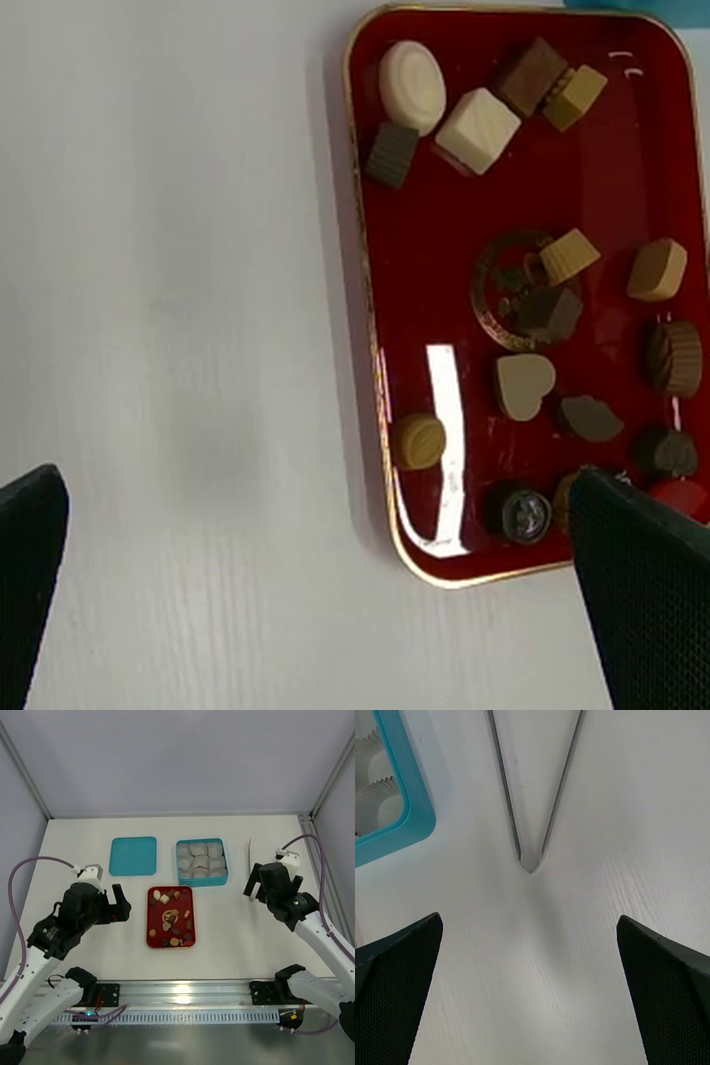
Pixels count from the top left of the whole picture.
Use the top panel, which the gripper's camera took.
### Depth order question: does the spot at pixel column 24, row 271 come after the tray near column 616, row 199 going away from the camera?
no

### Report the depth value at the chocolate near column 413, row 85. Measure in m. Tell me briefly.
It's 0.341 m away.

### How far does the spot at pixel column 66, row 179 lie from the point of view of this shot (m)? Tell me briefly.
The depth is 0.310 m.

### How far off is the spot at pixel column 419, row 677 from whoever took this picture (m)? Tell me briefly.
Its depth is about 0.345 m.

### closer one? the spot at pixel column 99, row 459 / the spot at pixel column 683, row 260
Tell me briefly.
The spot at pixel column 99, row 459 sits closer.

